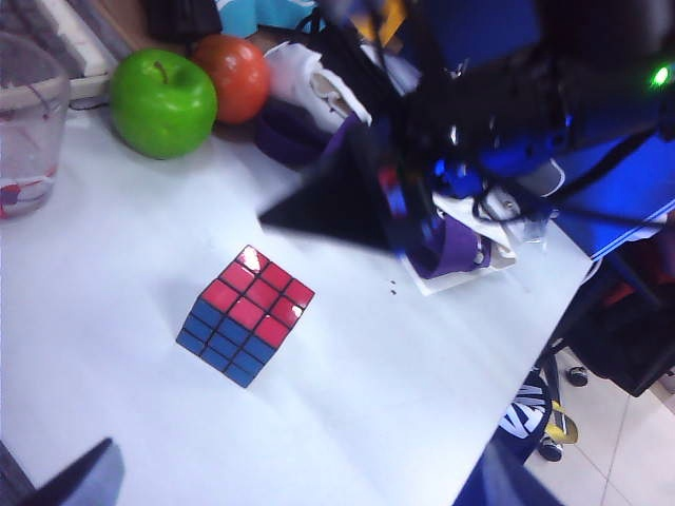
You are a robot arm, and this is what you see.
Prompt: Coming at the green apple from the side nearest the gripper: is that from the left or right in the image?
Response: right

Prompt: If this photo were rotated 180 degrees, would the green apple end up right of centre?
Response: yes

